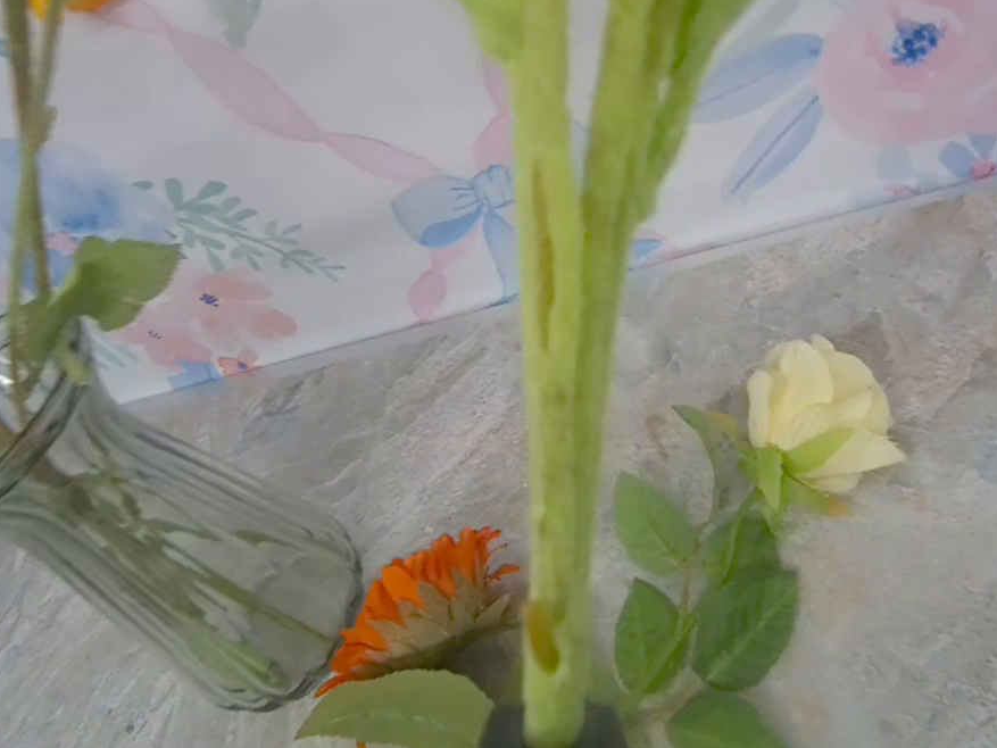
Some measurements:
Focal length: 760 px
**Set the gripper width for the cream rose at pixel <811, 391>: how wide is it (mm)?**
63 millimetres

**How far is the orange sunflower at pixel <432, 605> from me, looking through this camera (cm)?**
35.6 centimetres

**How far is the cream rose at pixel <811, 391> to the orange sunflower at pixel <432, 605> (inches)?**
7.9 inches

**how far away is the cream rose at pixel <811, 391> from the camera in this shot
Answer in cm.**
36.2 centimetres

